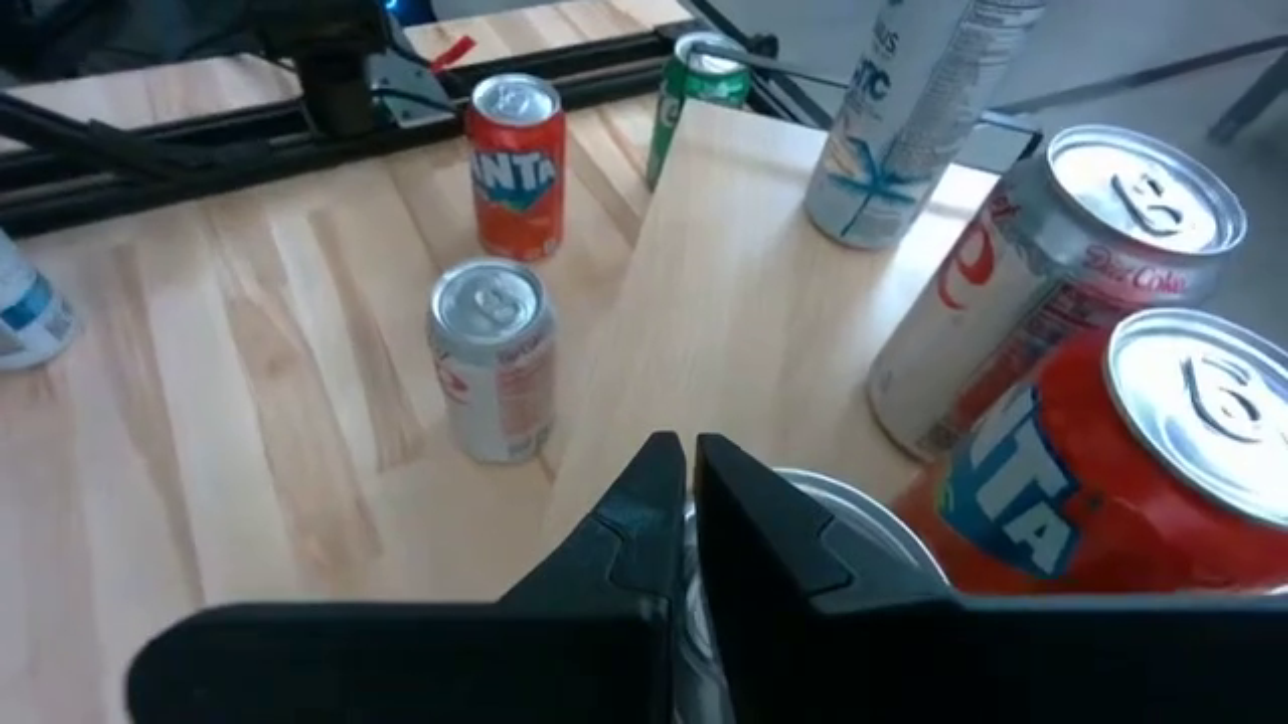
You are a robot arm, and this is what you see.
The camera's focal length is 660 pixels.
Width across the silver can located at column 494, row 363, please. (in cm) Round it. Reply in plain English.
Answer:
In reality, the silver can located at column 494, row 363 is 6 cm wide.
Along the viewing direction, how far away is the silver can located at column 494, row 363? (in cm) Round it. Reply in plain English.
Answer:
The depth of the silver can located at column 494, row 363 is 31 cm.
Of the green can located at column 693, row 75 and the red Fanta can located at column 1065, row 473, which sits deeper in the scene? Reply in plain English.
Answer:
Comparing the green can located at column 693, row 75 with the red Fanta can located at column 1065, row 473, the object at greater depth is the green can.
